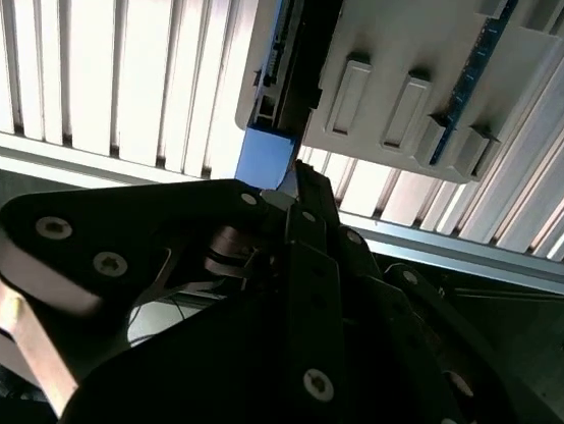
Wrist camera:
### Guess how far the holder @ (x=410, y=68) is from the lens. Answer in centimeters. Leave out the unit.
29.3

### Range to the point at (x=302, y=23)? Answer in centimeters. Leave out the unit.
14.9

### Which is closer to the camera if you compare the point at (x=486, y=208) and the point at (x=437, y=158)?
point at (x=437, y=158)

